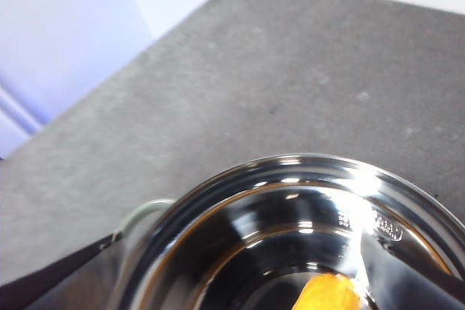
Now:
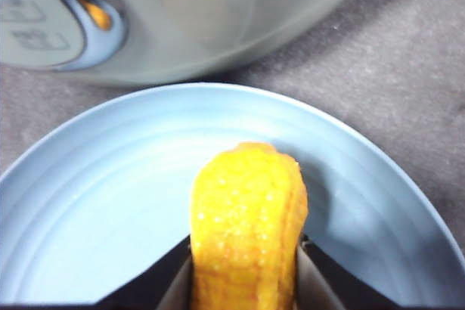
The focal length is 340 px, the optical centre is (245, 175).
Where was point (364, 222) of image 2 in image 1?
out of view
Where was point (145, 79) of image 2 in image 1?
out of view
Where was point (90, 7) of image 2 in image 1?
out of view
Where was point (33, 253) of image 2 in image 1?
out of view
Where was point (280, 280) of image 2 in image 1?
out of view
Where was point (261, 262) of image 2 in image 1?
out of view
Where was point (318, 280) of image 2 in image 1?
on the gripper
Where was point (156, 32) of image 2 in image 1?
out of view
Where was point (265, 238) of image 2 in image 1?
out of view
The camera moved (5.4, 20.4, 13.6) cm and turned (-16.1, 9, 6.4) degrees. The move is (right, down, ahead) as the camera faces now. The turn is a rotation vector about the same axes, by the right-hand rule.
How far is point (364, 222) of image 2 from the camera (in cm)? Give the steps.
In image 1: out of view, so can't triangulate
Depth ≈ 12.7 cm
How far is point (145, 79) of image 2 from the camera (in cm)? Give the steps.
In image 1: out of view, so can't triangulate
Depth ≈ 13.7 cm
